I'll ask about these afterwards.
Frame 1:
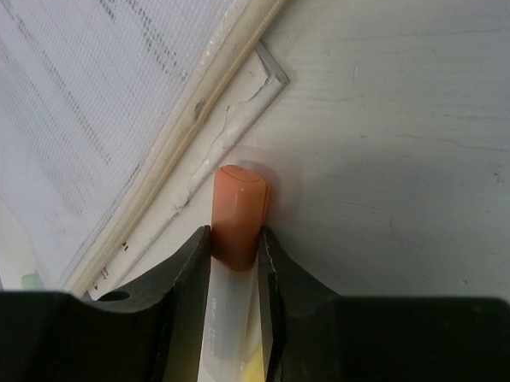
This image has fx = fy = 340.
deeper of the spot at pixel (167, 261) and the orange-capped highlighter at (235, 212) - the orange-capped highlighter at (235, 212)
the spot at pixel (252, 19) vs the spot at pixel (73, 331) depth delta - 3.0 in
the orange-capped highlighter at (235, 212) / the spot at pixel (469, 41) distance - 3.4 in
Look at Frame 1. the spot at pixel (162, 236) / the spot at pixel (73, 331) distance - 6.2 in
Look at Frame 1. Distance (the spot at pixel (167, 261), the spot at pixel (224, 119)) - 2.5 in
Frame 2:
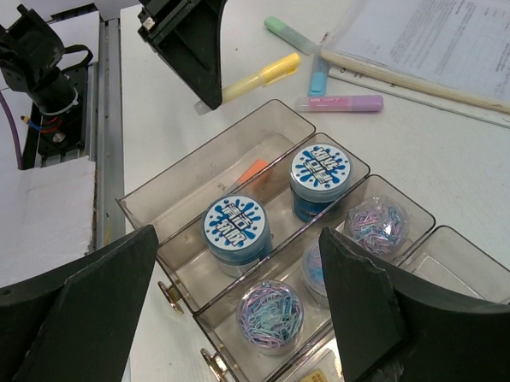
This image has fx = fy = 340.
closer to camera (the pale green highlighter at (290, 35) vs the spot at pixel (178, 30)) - the spot at pixel (178, 30)
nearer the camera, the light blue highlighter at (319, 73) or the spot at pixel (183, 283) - the spot at pixel (183, 283)
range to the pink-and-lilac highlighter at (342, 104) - 18.2 in
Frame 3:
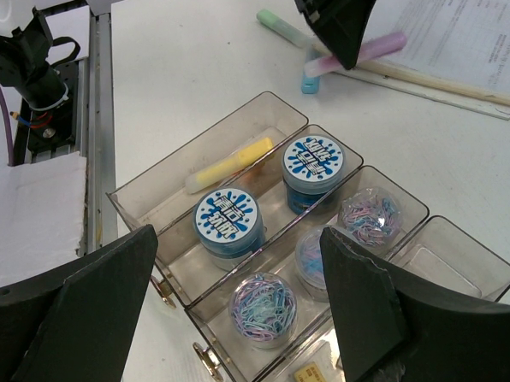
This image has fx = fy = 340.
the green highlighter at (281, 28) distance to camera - 22.1 in
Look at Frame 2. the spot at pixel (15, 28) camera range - 17.2 in
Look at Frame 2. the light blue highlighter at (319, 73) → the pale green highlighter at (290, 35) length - 4.5 in
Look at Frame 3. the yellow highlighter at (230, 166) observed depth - 15.8 in
